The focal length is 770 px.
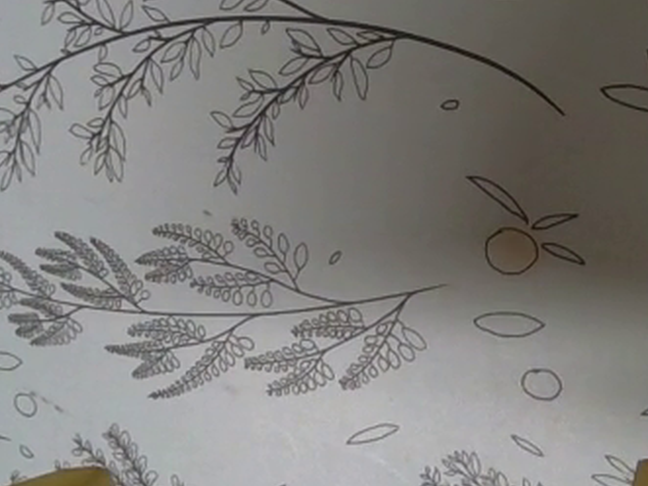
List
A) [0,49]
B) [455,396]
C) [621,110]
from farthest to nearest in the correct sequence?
1. [0,49]
2. [455,396]
3. [621,110]

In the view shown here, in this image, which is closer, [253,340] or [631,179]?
[631,179]

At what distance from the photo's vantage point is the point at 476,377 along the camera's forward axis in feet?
0.427

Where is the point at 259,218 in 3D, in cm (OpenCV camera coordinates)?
(-1.2, -0.5, 14.2)

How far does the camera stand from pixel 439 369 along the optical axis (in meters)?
0.133

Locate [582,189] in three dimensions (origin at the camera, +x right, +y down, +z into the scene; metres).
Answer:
(0.040, -0.008, 0.116)

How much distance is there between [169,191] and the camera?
0.150 m

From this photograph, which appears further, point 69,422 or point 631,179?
point 69,422

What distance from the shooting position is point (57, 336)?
170 mm

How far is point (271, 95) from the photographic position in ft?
0.447

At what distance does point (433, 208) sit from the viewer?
0.127m

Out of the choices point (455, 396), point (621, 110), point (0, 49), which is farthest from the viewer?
point (0, 49)

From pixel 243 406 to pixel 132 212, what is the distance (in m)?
0.044

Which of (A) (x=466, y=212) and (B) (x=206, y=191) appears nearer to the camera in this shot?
(A) (x=466, y=212)

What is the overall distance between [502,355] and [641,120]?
44 millimetres

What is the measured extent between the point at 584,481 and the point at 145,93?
105 millimetres

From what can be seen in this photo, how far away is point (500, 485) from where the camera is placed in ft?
0.434

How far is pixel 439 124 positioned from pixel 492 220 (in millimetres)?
18

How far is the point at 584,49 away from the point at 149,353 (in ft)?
0.337

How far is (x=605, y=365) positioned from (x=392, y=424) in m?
0.040

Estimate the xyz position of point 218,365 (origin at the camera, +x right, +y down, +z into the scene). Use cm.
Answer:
(-2.1, 2.4, 15.3)

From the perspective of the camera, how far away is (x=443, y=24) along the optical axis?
120mm

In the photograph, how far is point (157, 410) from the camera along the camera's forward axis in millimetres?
162
